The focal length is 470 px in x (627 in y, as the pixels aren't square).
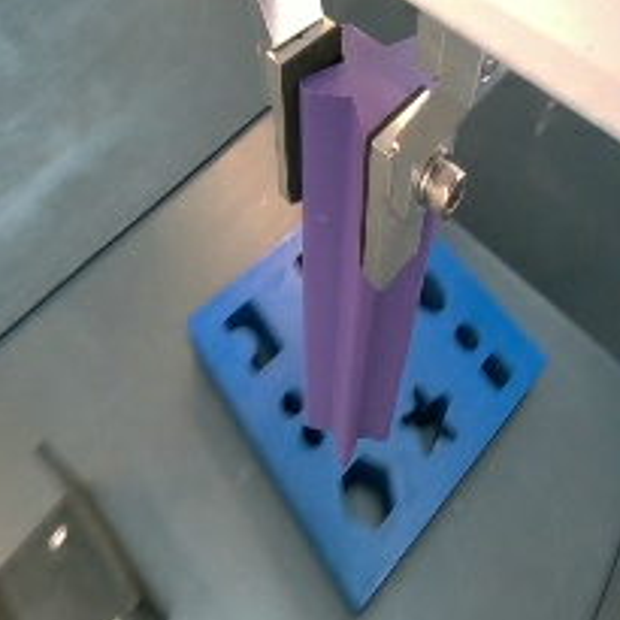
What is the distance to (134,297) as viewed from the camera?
0.486m

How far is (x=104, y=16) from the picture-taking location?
49.9cm

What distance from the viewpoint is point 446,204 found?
0.361ft

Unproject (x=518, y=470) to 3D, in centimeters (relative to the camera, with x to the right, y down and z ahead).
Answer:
(18.6, 10.7, 41.4)

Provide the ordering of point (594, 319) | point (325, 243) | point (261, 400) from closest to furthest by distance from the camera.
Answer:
point (325, 243), point (261, 400), point (594, 319)

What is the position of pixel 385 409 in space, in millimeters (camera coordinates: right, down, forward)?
(34, 33, 208)

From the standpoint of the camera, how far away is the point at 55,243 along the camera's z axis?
0.485 metres

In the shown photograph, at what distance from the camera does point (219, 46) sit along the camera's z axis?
562 millimetres

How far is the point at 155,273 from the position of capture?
0.498m

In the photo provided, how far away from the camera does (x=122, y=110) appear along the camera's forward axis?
20.13 inches

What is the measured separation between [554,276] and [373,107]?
416 millimetres

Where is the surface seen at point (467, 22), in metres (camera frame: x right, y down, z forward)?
(0.027, -0.036, 0.078)

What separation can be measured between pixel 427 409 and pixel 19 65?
0.459 m

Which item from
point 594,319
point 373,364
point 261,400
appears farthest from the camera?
point 594,319

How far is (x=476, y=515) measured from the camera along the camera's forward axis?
0.398 meters

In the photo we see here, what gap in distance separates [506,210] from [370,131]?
0.410 m

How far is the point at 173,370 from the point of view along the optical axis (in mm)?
453

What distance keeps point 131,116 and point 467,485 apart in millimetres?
443

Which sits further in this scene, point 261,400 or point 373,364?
point 261,400

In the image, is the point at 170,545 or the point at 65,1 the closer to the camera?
the point at 170,545

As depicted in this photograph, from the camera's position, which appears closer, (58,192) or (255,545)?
(255,545)

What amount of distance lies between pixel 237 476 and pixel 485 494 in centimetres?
21.6

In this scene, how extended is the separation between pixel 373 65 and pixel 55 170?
0.445 meters
